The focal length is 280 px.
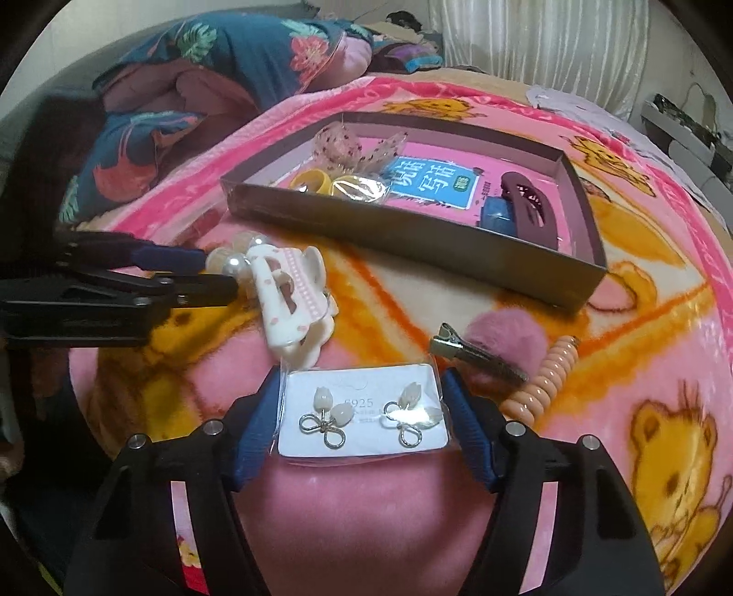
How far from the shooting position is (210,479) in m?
0.051

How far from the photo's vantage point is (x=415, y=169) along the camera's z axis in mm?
257

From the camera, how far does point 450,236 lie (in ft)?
0.500

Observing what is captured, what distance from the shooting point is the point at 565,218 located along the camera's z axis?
20.5 cm

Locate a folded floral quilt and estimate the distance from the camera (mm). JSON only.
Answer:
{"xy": [183, 92], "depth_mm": 407}

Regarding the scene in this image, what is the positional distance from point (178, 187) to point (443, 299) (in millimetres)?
395

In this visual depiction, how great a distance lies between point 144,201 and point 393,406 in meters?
0.439

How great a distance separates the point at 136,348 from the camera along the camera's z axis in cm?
14.9

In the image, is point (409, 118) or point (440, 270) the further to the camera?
point (409, 118)

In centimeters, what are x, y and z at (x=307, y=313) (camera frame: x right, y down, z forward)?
(-2.5, 0.6, 12.5)

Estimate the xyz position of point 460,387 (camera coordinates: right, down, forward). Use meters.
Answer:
(0.036, 0.032, 0.096)

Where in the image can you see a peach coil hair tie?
(544, 375)

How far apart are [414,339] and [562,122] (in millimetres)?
666

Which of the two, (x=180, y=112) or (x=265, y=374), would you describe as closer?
(x=265, y=374)

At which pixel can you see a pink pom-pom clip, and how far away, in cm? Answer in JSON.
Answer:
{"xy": [486, 352], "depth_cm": 10.8}

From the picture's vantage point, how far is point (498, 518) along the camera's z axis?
0.041 meters

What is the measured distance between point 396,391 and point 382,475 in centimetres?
3.7

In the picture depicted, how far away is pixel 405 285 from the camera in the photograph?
0.168 m

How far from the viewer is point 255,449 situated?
7.4 centimetres

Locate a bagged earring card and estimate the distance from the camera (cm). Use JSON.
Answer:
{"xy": [362, 407], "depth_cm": 10.3}
